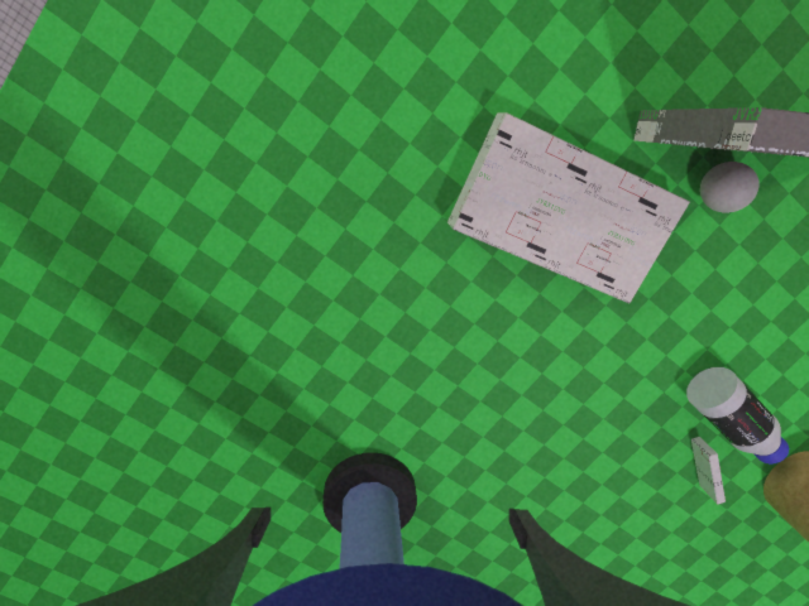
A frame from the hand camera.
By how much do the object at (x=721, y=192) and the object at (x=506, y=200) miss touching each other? About 0.7 inches
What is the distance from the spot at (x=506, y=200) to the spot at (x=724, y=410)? About 10.9 inches
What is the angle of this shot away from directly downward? About 20 degrees
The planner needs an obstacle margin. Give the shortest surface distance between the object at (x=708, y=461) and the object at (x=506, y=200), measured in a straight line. About 7.4 inches
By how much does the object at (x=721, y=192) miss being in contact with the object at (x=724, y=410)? About 5.8 inches
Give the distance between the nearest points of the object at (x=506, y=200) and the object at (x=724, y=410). About 5.0 inches
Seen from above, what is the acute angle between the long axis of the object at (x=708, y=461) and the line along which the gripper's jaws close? About 69 degrees
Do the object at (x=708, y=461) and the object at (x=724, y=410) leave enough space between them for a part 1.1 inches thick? No
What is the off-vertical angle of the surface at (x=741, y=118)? About 0 degrees
